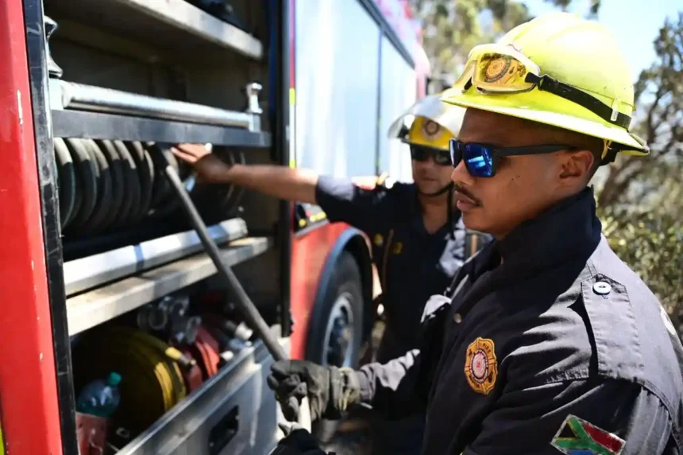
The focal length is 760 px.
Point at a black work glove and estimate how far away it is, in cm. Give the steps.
Position in the image: (315, 386)
Edge pixels: (268, 381), (360, 395)
Size in pixels = √((360 - 268)² + (395 - 381)²) = 93 px
Real size ≈ 18.3 cm
Distance from the camera = focal length × real size / size in pixels = 760 × 18.3 / 93 = 149.5 cm
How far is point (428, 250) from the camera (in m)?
1.863
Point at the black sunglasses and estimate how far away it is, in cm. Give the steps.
Position in the image: (491, 155)
Edge pixels: (451, 158), (573, 149)
Size in pixels = √((573 - 451)² + (158 - 149)²) = 122 px
Real size ≈ 19.6 cm
Distance from the camera = focal length × real size / size in pixels = 760 × 19.6 / 122 = 122.1 cm
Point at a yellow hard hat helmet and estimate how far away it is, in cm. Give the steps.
Position in the image: (556, 79)
Edge pixels: (468, 57), (632, 100)
Size in pixels = √((632 - 468)² + (100 - 57)²) = 170 px
Real size ≈ 26.4 cm
Distance from the camera = focal length × real size / size in pixels = 760 × 26.4 / 170 = 118.0 cm
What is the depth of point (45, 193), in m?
1.077
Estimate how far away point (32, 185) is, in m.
1.056
